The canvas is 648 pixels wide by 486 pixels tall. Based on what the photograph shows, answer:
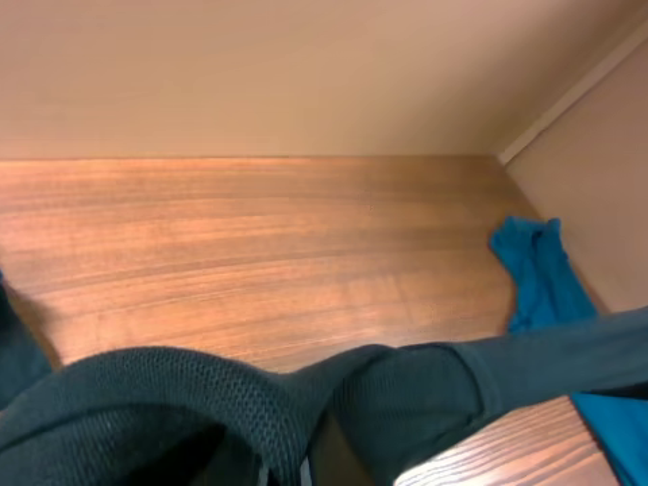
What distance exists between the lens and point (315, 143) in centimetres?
85.7

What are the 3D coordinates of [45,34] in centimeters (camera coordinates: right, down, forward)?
(-33.6, -25.2, 49.9)

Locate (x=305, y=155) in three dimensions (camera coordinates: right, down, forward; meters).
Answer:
(-0.038, -0.173, 0.875)

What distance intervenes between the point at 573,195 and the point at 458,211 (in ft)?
0.85

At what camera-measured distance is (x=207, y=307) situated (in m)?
0.62

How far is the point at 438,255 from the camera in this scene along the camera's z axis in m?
0.85

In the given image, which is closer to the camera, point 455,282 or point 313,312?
point 313,312

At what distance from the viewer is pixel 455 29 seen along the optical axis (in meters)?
0.72

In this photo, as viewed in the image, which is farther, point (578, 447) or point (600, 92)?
point (600, 92)

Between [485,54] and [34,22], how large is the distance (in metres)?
0.70

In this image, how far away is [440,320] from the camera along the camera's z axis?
762 millimetres

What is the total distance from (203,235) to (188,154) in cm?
16.7

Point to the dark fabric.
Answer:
[195,404]

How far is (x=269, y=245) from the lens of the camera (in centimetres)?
72.2

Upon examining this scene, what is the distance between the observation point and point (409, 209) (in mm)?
900

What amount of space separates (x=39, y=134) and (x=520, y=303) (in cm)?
86.6

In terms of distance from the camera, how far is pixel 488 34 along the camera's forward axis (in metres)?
0.76

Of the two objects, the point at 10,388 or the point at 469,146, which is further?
the point at 469,146
